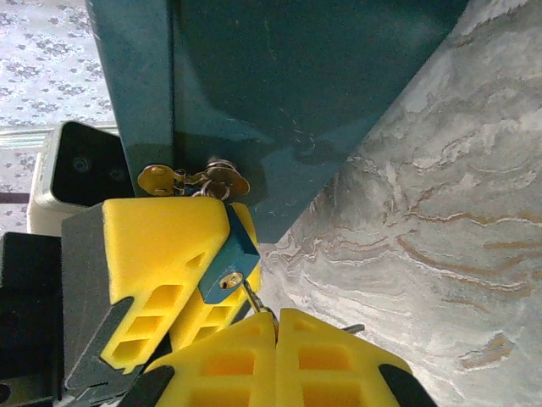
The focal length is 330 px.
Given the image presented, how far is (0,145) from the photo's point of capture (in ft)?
2.477

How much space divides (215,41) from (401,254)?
110mm

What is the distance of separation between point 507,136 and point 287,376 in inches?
3.37

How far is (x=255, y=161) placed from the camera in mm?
120

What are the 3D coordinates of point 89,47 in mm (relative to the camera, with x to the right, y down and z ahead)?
(-336, -288, 601)

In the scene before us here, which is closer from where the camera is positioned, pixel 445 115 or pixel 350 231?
pixel 445 115

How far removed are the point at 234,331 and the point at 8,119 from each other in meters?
0.896

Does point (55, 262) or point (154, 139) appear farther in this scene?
point (55, 262)

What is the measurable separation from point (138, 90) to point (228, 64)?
24mm

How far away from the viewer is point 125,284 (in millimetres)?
93

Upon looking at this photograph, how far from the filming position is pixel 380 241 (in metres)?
0.150

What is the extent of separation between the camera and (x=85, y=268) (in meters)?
0.106

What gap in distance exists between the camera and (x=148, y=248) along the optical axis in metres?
0.098

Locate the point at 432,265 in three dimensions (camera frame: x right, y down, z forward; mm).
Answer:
(60, 23, 123)

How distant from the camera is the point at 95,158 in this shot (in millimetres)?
165

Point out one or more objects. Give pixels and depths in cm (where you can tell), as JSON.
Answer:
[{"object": "key", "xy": [255, 298]}, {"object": "box", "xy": [296, 85], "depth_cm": 8.7}]

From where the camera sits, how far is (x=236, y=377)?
0.060 meters

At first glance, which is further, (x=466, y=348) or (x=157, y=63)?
(x=466, y=348)
